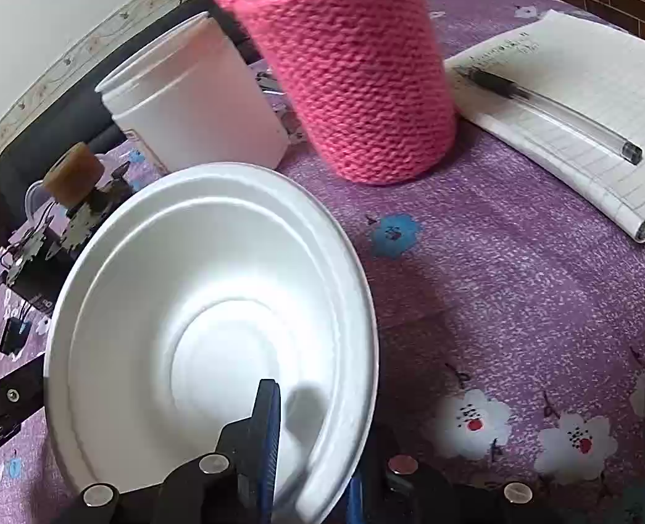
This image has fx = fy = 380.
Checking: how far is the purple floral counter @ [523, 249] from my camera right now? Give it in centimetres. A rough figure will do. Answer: Approximately 13 cm.
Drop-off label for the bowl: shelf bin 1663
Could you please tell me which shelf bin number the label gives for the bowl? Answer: The label gives shelf bin 1663 for the bowl.
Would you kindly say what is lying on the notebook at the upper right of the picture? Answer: A pen
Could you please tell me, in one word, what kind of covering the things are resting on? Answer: Tablecloth
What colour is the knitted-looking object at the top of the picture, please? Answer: Bright pink
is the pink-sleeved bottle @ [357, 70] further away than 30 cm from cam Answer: No.
